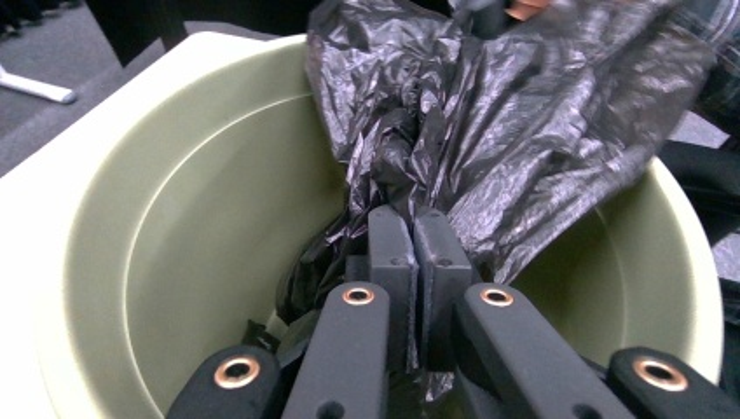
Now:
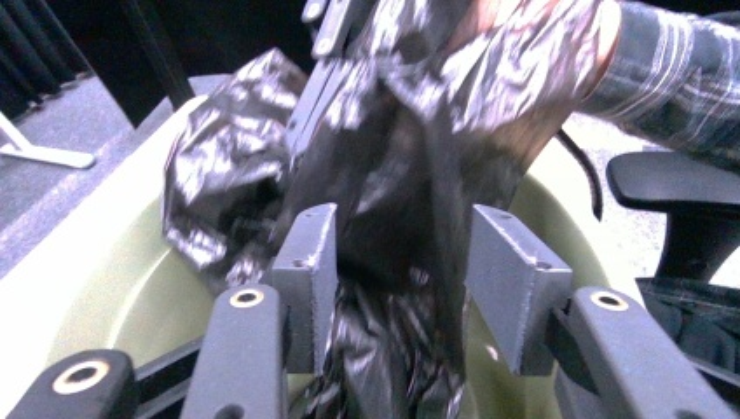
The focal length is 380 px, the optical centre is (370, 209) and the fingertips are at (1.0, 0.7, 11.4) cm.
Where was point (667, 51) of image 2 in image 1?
[725, 12]
